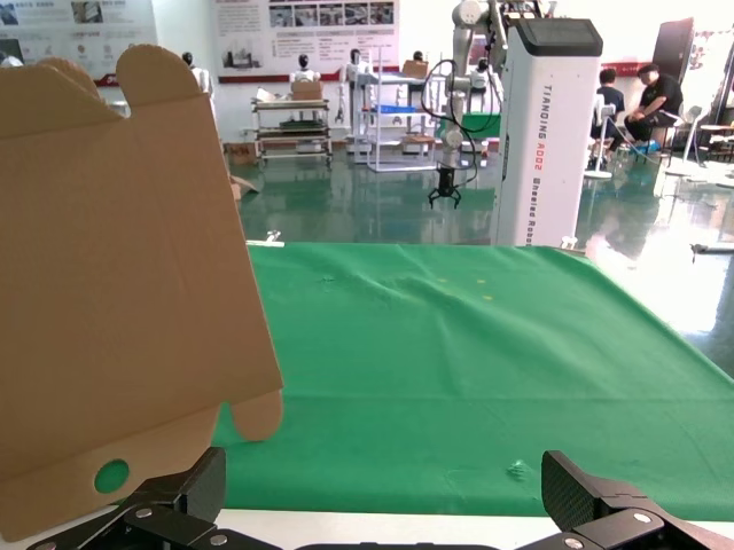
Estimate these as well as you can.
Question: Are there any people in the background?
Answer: Yes, on the right

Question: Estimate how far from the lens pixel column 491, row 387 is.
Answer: Approximately 43.4cm

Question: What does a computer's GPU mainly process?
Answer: Graphics and images

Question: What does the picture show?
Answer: A gripper faces a green-covered table with a piece of brown cardboard on the left, in a room with robots, posters and people in the background.

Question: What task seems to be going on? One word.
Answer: Folding

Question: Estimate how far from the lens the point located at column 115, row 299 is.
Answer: Approximately 30.5cm

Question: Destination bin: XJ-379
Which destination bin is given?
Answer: The destination bin is XJ-379.

